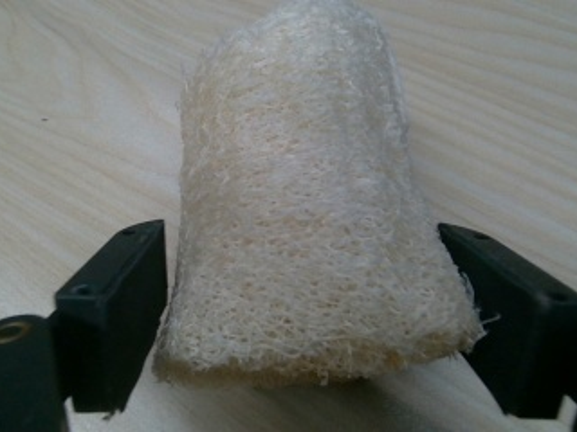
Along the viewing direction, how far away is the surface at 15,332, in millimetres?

58 mm.

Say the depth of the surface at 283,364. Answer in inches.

2.4 in.

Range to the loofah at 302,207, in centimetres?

6.8 cm.

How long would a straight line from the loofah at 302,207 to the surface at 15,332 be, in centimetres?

5.0 cm.

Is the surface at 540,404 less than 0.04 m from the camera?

No.

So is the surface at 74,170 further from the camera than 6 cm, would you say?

Yes.

